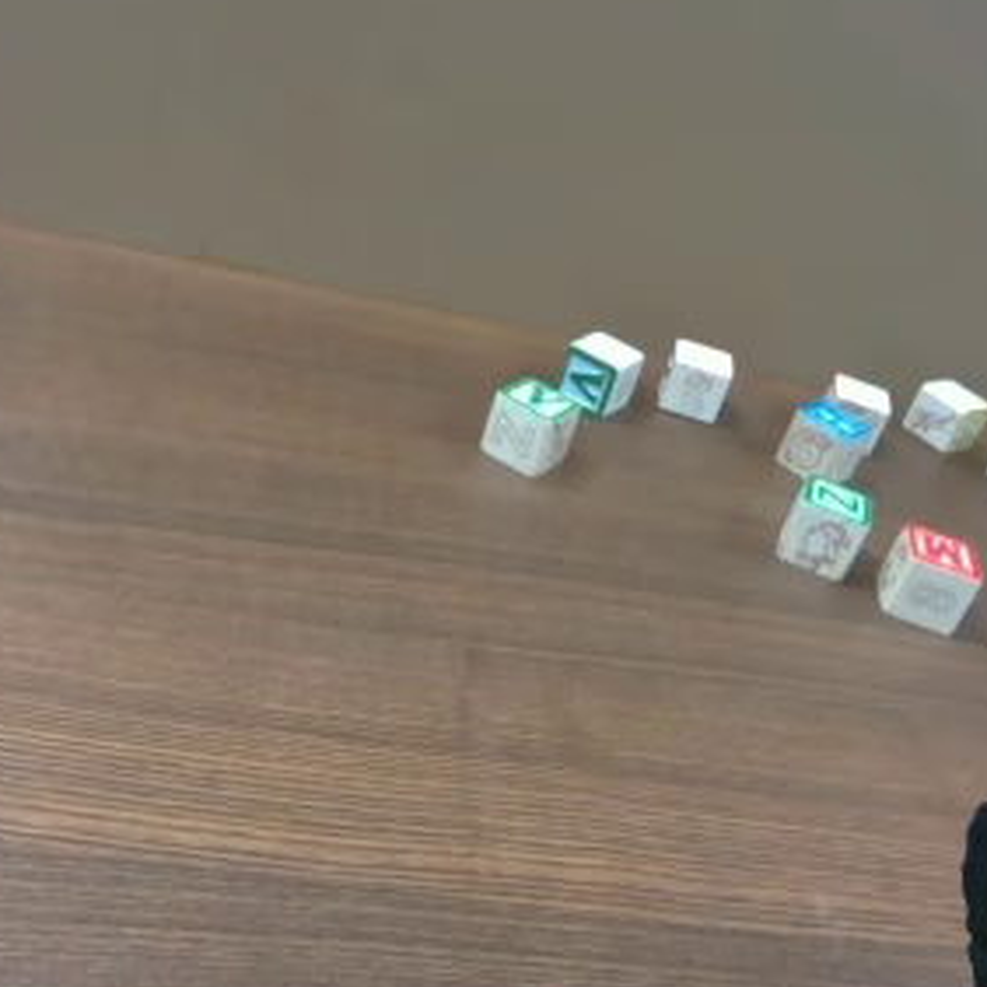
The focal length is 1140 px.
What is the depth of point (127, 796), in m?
0.305
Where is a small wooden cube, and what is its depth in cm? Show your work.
Pixel: (533, 414)
Edge pixels: (511, 462), (549, 387)
Size in pixels = √((549 - 511)² + (462 - 387)²) = 84 px
Physical size ≈ 3.7 cm
Distance from the camera = focal length · physical size / size in pixels = 1140 · 3.7 / 84 = 50.2 cm
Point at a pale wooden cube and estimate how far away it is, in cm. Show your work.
Pixel: (827, 523)
Edge pixels: (805, 569), (846, 488)
Size in pixels = √((846 - 805)² + (569 - 488)²) = 91 px
Physical size ≈ 4.0 cm
Distance from the camera = focal length · physical size / size in pixels = 1140 · 4.0 / 91 = 50.1 cm
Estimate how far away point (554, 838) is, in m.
0.329
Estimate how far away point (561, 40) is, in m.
0.565
